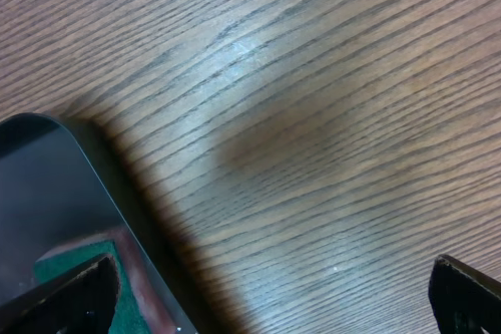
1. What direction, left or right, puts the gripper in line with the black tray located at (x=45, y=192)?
Left
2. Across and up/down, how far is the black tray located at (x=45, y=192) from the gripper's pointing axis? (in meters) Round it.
Left: 0.15 meters, then down: 0.04 meters
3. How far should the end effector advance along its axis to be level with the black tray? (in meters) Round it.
0.11 meters
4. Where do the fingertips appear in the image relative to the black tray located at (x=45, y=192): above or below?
Below
